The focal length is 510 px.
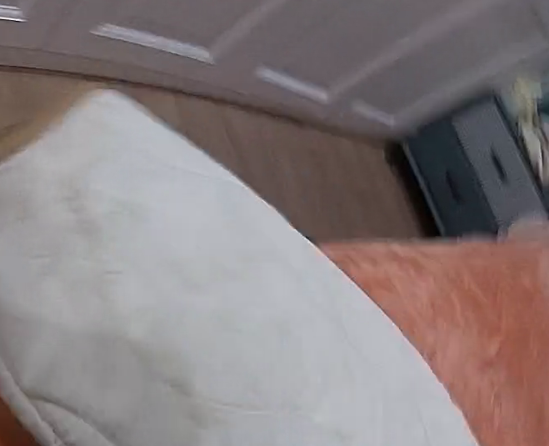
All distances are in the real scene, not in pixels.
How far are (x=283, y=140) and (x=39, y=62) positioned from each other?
2.109 feet

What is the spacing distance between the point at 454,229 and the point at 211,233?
1.559 meters

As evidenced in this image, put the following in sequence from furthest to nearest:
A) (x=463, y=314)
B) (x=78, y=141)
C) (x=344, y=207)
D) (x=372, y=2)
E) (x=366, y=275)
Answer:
1. (x=344, y=207)
2. (x=372, y=2)
3. (x=463, y=314)
4. (x=366, y=275)
5. (x=78, y=141)

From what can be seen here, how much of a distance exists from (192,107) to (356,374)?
988 millimetres

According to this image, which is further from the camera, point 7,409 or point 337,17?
point 337,17

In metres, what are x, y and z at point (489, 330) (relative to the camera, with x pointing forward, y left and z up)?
(0.327, -0.148, -0.067)

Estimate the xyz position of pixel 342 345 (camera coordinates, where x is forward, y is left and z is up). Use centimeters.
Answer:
(15.5, -2.1, -3.7)

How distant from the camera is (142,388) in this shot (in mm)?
106

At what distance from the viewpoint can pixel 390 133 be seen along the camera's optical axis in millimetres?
1691

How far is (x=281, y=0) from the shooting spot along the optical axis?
91.1 centimetres

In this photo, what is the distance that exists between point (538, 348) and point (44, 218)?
1.537 feet

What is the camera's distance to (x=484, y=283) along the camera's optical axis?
36.1cm

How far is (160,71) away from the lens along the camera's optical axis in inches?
38.85

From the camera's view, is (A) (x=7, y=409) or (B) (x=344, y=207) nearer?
(A) (x=7, y=409)

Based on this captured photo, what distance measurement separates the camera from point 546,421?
38.4 cm

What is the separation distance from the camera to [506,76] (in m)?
1.500

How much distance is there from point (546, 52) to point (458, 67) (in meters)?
0.332

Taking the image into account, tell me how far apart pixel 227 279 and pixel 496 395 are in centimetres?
23.5

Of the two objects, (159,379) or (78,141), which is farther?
(78,141)

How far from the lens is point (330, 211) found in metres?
1.304

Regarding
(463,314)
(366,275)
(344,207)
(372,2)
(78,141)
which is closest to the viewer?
(78,141)

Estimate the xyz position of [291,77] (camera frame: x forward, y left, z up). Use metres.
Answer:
(1.190, -0.041, 0.345)

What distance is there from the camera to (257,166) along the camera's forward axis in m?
1.152
